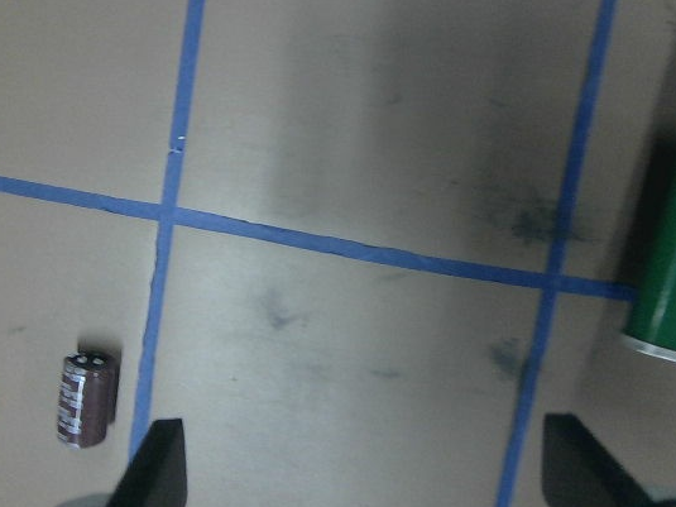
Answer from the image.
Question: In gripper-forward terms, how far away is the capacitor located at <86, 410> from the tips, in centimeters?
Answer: 18.6

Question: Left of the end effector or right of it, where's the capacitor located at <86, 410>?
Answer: left

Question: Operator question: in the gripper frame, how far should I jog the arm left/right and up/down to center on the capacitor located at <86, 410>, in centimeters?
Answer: 15.0 left and 7.8 down

